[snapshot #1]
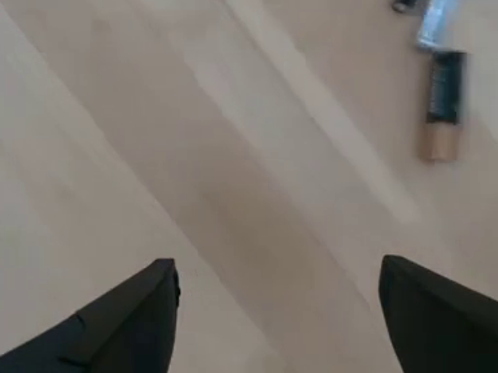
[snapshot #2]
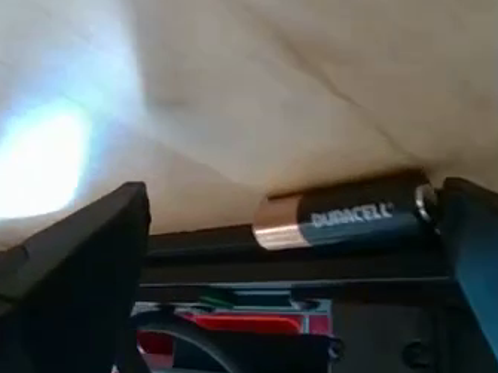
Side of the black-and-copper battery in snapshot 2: right.
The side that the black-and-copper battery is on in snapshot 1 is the right.
